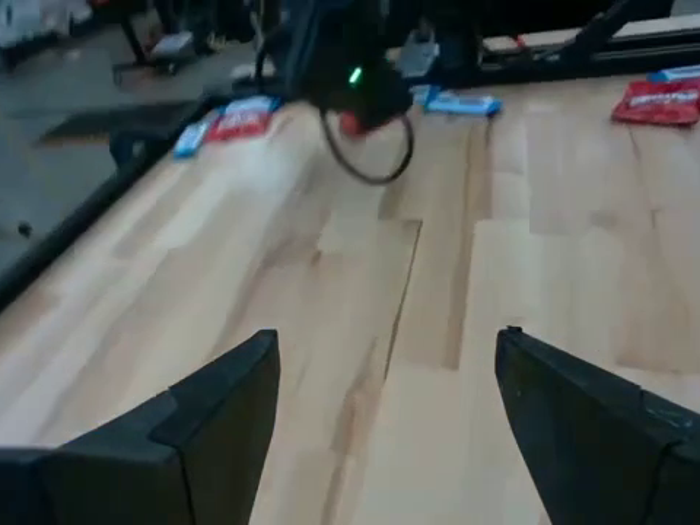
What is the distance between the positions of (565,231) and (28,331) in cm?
44.2

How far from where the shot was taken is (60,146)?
10.574ft

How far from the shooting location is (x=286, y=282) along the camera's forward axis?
1.235 ft

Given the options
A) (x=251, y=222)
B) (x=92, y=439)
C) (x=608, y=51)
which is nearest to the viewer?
(x=92, y=439)

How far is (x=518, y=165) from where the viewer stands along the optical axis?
444 mm

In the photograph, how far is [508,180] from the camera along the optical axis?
428 mm

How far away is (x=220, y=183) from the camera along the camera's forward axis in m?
0.53

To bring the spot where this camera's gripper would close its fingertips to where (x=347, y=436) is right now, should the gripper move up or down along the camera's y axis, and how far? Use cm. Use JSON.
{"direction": "down", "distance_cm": 7.8}

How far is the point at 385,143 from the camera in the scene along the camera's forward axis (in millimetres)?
526

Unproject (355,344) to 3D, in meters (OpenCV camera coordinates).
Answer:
(0.003, 0.055, 0.315)

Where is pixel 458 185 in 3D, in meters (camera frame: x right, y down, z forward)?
(0.100, -0.071, 0.437)

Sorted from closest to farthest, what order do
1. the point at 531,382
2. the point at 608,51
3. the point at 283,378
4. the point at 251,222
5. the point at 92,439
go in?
the point at 92,439, the point at 531,382, the point at 283,378, the point at 251,222, the point at 608,51

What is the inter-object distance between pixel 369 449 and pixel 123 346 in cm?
21.1

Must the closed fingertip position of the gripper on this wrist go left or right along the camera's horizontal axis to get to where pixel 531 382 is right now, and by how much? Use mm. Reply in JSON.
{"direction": "right", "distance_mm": 25}

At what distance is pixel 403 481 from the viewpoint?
24.1 cm

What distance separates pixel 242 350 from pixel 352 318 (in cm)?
24.2

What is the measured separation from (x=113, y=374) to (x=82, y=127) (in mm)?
3715

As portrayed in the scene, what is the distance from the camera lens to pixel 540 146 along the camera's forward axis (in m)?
0.46

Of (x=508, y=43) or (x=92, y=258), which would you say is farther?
(x=508, y=43)

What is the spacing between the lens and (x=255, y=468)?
0.291 ft

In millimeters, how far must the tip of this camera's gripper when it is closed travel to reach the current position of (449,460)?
164

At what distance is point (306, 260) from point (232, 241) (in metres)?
0.09

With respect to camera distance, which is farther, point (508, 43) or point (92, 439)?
point (508, 43)

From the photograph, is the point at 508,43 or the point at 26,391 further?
the point at 508,43

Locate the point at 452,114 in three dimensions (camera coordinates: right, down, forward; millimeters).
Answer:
(118, -171, 548)

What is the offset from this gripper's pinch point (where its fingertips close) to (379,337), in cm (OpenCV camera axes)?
(1.0, 3.0, 20.6)

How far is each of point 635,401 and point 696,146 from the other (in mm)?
449
